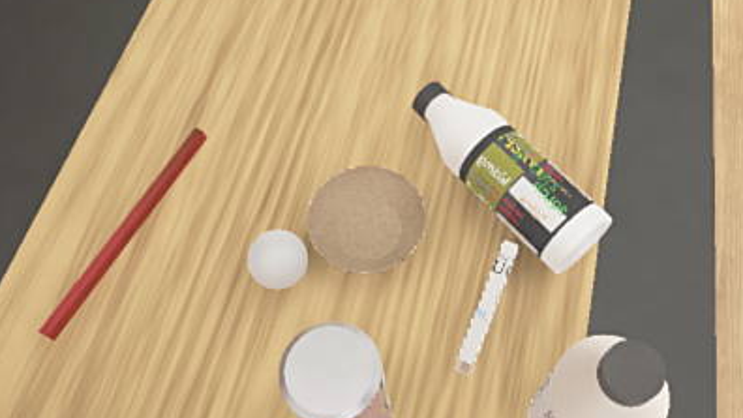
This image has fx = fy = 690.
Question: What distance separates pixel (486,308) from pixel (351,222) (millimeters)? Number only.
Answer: 131

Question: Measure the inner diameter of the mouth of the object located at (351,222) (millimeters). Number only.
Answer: 86

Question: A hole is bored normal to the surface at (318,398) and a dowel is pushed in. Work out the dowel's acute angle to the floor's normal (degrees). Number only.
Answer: 0

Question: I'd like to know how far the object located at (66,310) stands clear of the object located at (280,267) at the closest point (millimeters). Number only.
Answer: 97

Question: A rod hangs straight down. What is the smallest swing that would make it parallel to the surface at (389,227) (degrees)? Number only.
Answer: 90

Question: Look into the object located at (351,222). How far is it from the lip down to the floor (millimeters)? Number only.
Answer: 21

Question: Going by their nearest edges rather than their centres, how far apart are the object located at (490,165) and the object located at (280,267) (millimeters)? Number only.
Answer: 123

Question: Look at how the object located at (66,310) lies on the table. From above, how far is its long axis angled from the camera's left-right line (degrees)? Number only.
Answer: 61

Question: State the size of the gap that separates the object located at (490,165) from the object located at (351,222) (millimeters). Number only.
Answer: 30

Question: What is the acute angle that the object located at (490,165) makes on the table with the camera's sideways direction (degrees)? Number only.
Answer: 51

